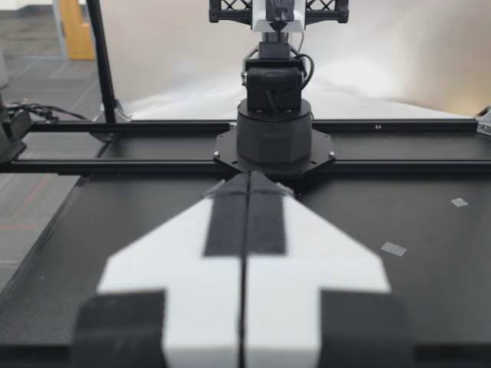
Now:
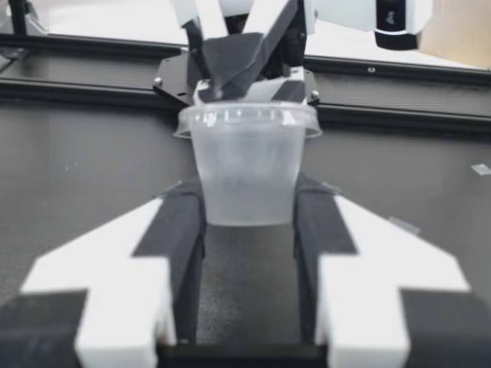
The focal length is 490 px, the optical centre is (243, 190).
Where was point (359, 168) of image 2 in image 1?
[366, 208]
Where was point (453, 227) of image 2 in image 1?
[431, 246]
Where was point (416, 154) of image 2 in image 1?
[409, 194]
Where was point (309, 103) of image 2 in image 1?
[327, 161]
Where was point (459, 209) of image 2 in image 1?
[437, 233]
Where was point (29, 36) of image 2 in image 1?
[117, 124]
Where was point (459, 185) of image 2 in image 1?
[440, 215]
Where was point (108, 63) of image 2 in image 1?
[177, 140]
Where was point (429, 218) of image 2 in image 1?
[414, 241]
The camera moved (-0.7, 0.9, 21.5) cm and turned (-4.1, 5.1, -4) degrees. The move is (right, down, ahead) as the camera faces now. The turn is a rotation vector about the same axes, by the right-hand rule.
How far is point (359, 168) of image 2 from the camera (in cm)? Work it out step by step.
In image 1: (366, 208)
Lens distortion: small
Without the rotation = (366, 208) rotated by (4.1, -5.1, 4) degrees = (320, 180)
Parallax in x = 320 - 359 = -39 px
Pixels from centre = 320 - 243 = 77 px
Depth = (focal length × move right - pixels from centre × move ahead) / parallax = (490 × (-0.7) - 77 × 21.5) / (-39) = (-343 - 1655.5) / (-39) = -1998.5 / (-39) = 51.2 cm
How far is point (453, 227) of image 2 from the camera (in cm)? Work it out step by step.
In image 1: (431, 246)
Lens distortion: small
Without the rotation = (431, 246) rotated by (4.1, -5.1, 4) degrees = (379, 221)
Parallax in x = 379 - 453 = -74 px
Pixels from centre = 379 - 243 = 136 px
Depth = (focal length × move right - pixels from centre × move ahead) / parallax = (490 × (-0.7) - 136 × 21.5) / (-74) = (-343 - 2924) / (-74) = -3267 / (-74) = 44.1 cm
